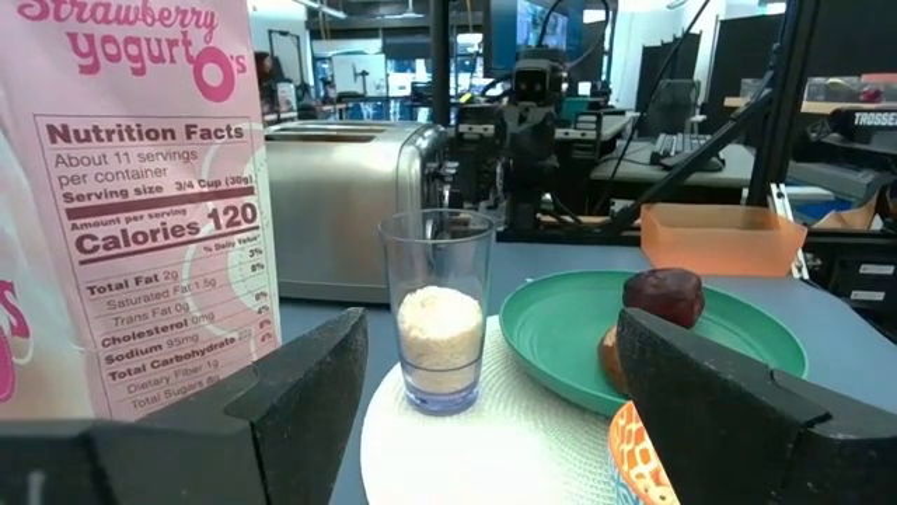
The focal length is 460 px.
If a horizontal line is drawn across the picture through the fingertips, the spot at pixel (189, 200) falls above it.
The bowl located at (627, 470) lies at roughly 0.238 m from the camera.
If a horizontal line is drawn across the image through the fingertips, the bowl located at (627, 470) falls below it.
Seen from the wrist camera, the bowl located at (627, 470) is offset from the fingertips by 0.082 m to the right.
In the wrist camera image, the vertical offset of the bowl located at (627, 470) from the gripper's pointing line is 0.132 m down.
